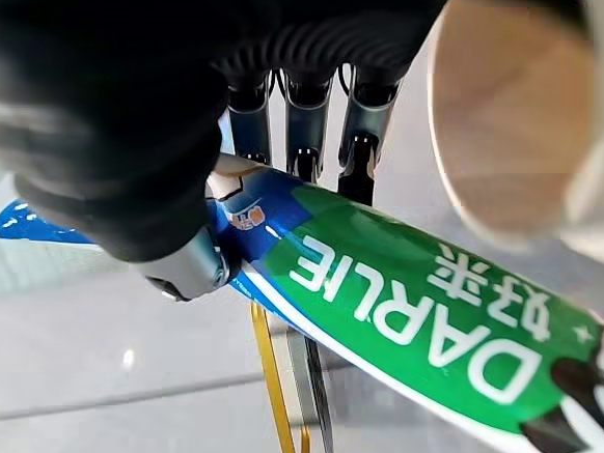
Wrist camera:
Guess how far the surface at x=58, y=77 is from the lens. Its depth is about 4.4cm.
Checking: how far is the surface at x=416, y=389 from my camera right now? Estimated at 8.2cm.
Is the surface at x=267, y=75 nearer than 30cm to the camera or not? yes
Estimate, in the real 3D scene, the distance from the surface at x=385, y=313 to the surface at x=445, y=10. Roughly 13.9cm in a straight line.
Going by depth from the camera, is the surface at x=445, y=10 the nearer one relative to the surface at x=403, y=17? no
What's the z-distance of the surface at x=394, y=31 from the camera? Somewhere near 7.7cm.
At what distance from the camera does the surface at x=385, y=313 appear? It's roughly 8.5cm from the lens.
